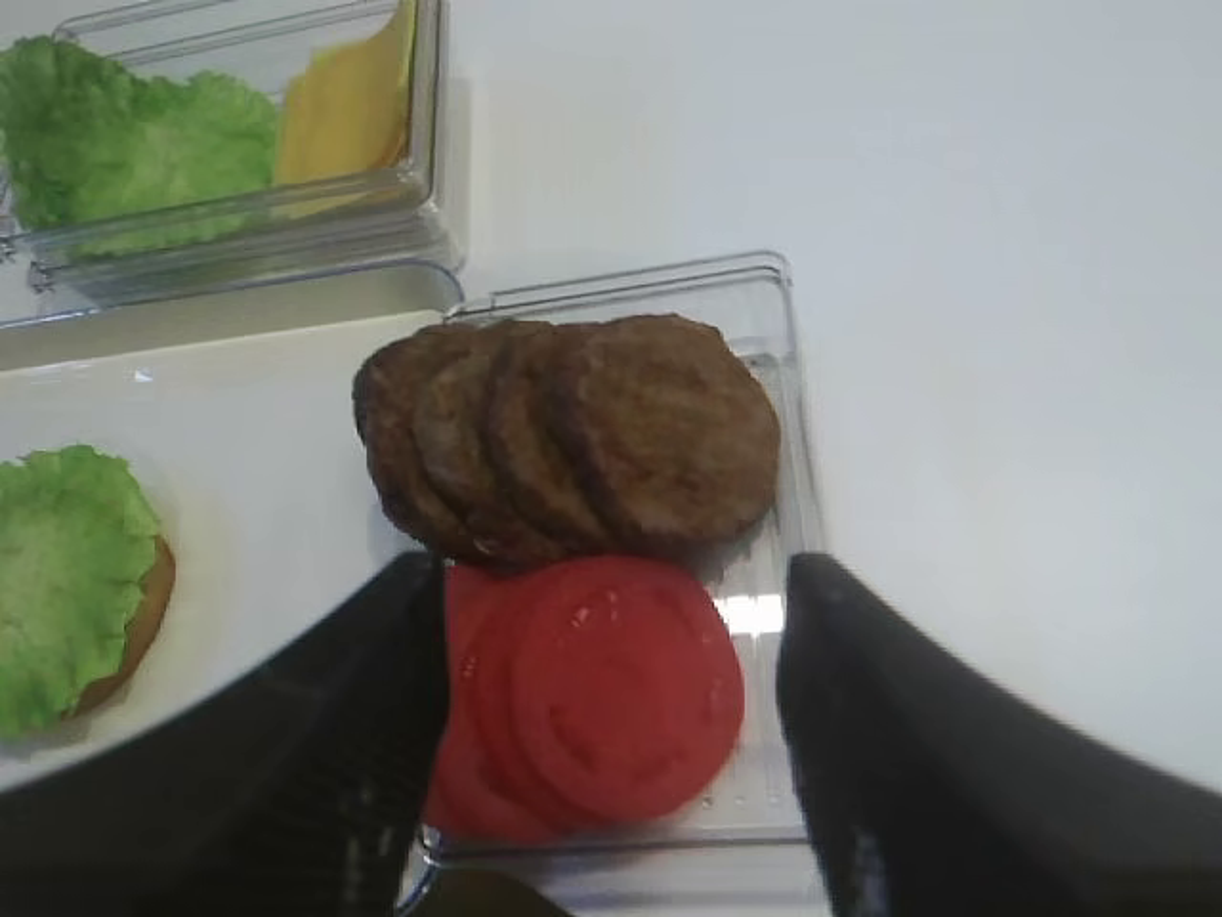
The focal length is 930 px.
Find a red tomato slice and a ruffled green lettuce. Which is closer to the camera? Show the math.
Red tomato slice: pixel (625, 677), depth: about 29.3 cm
Ruffled green lettuce: pixel (79, 520), depth: about 38.1 cm
Depths: 29.3 < 38.1
Answer: red tomato slice
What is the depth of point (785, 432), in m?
0.356
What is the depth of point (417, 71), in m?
0.399
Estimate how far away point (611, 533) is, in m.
0.304
